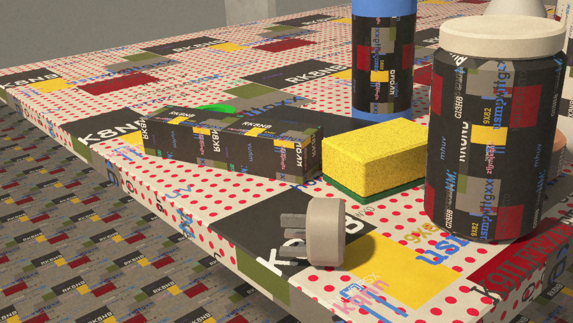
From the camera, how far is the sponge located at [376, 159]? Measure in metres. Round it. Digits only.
0.42

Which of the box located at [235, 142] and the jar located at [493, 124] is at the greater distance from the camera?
box

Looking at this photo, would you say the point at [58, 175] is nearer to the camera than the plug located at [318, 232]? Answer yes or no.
no

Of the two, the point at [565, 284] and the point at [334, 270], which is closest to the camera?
point at [334, 270]

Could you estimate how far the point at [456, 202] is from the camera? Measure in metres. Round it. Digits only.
0.36

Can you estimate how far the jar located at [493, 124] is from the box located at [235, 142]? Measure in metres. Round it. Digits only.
0.23

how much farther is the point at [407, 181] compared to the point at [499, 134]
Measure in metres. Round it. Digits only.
0.11

